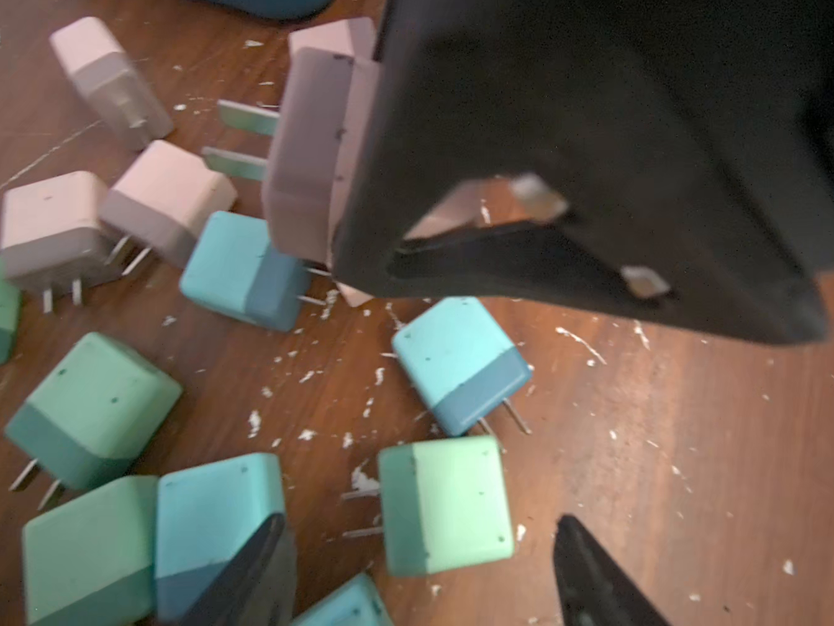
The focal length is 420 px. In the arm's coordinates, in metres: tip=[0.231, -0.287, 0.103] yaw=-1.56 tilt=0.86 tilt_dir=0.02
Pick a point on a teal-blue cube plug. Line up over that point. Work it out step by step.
Teal-blue cube plug: at (239, 277)
Going straight down, the gripper lands at: (417, 504)
Gap right in the picture ≈ -0.075 m
Gap up in the picture ≈ 0.081 m
Picture right, in the arm's axes = (cos(yaw), sin(yaw)) = (cos(-1.56), sin(-1.56)) = (0.011, -1.000)
Picture up, in the arm's axes = (-sin(yaw), cos(yaw)) = (1.000, 0.011)
Move = gap right * picture right + gap up * picture up = -0.075 * (0.011, -1.000) + 0.081 * (1.000, 0.011) = (0.080, 0.076) m
New position = tip + move = (0.231, -0.287) + (0.080, 0.076) = (0.311, -0.211) m
Length of the move = sqrt(0.080^2 + 0.076^2) = 0.110 m
Lined up before the move (within 0.02 m)? 0.110 >= 0.02, so no
